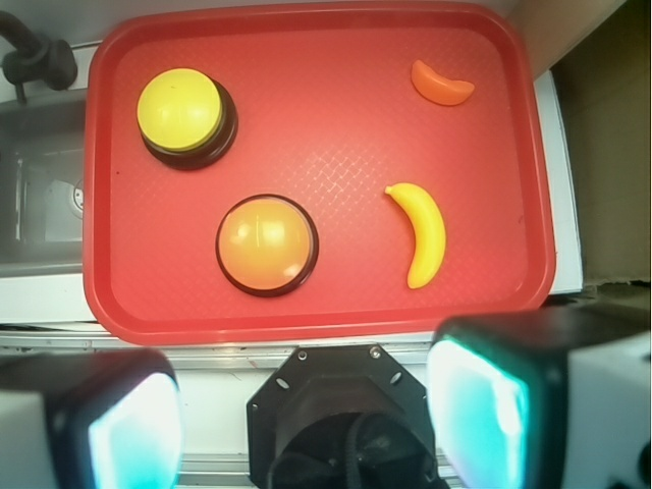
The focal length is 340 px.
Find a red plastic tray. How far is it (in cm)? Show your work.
Position in the image: (317, 31)
Opposite edges: (85, 182), (543, 159)
Size in the image = √((543 - 85)² + (182 - 159)²) = 459 px
Actual size ≈ 43.1 cm
Depth = focal length · actual size / size in the image = 340 · 43.1 / 459 = 31.9 cm
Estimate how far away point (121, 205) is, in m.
0.31
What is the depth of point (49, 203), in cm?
32.4
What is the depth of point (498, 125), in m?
0.32
